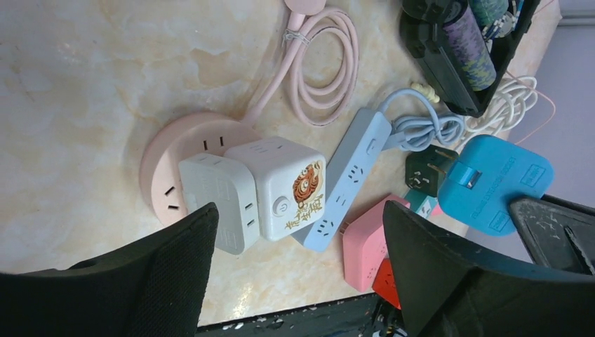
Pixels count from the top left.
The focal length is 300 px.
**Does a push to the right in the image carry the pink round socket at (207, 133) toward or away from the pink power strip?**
toward

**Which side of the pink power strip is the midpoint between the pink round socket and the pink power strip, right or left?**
left

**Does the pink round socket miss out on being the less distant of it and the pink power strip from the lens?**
no

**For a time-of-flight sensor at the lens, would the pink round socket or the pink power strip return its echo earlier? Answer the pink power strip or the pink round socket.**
the pink round socket

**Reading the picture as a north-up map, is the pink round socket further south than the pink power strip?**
no

